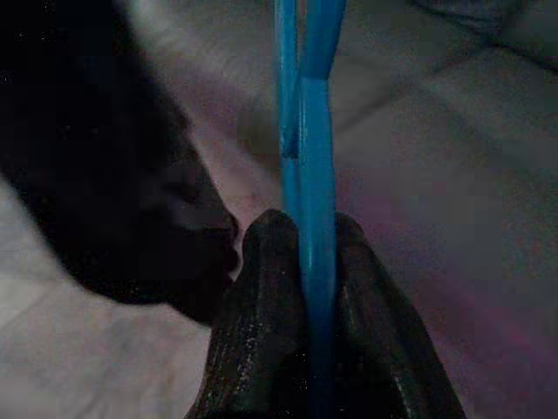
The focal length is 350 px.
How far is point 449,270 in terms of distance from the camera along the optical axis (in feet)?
1.265

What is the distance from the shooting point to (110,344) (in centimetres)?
67.7

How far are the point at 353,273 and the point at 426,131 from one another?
456 millimetres

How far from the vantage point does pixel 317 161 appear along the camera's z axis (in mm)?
73

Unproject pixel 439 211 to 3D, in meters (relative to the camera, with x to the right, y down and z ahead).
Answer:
(0.186, 0.008, 0.401)

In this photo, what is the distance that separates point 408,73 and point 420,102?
0.074 metres

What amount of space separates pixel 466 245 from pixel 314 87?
1.217 feet

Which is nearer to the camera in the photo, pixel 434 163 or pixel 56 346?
pixel 434 163

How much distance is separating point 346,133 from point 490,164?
0.606 ft

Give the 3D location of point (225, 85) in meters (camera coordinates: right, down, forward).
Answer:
(-0.082, -0.184, 0.538)

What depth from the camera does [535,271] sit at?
0.363 metres

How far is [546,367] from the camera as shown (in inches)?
13.73

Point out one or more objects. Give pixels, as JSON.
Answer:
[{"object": "blue hanger", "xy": [307, 131]}]

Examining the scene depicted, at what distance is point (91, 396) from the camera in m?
0.628

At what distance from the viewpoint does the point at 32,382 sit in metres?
0.633

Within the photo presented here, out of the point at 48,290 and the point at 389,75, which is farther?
the point at 48,290

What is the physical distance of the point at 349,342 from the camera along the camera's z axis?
0.199ft
